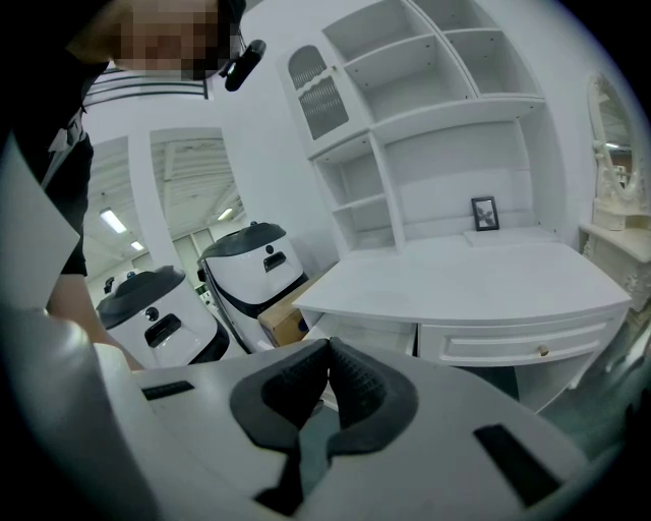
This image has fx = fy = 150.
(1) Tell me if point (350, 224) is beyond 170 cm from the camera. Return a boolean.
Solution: False
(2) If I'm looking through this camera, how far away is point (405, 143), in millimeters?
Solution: Point (405, 143) sits about 611 mm away.
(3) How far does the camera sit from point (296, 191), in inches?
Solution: The camera is 43 in from point (296, 191).
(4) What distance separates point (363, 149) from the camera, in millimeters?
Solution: The camera is 631 mm from point (363, 149).
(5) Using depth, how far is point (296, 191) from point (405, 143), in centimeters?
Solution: Roughly 80 cm in a straight line.
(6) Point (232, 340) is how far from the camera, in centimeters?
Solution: 76 cm from the camera.
